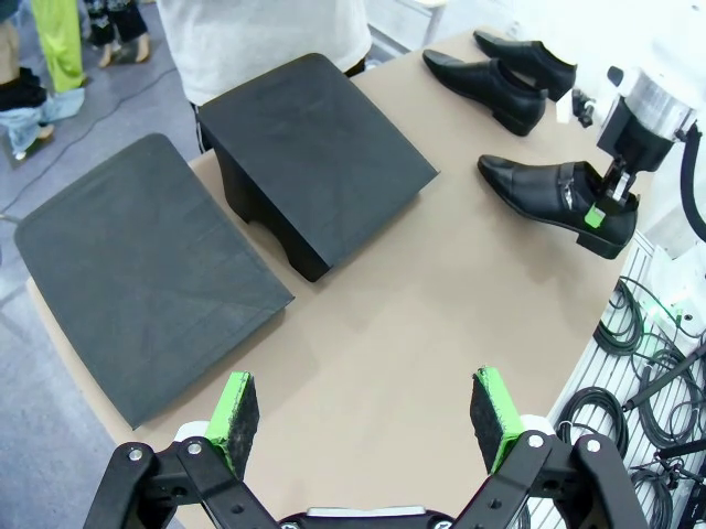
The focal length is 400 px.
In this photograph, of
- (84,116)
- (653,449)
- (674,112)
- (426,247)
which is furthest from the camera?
(84,116)

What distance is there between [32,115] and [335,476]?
2.198 metres

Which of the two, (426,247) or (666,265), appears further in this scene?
(666,265)

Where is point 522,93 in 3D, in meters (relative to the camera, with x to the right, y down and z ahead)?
(0.304, -0.316, 0.622)

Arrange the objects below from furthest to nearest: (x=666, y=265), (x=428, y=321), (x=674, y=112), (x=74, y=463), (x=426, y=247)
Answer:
(x=74, y=463), (x=666, y=265), (x=426, y=247), (x=428, y=321), (x=674, y=112)

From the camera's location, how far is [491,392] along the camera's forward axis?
0.120 m

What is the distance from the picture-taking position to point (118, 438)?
35.7cm

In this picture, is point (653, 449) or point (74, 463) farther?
point (74, 463)

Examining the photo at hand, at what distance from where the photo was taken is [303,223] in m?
0.435

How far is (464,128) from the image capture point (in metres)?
0.667

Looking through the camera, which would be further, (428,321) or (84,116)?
(84,116)

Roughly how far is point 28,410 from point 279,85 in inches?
56.99

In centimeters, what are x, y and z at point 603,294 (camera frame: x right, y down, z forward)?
(40.4, 4.1, 55.3)

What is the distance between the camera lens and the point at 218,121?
1.403ft

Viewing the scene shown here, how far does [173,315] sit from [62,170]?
1777 millimetres

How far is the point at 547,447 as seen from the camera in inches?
3.53

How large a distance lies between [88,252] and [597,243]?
63.7cm

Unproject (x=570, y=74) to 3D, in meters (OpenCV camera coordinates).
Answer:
(0.492, -0.439, 0.728)

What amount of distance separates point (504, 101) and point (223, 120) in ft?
1.624

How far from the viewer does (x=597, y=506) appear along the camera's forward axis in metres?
0.070

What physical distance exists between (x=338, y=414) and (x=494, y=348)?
21.6cm

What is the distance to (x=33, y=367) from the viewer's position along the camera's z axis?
1.117 metres

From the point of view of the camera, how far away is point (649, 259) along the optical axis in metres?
0.814
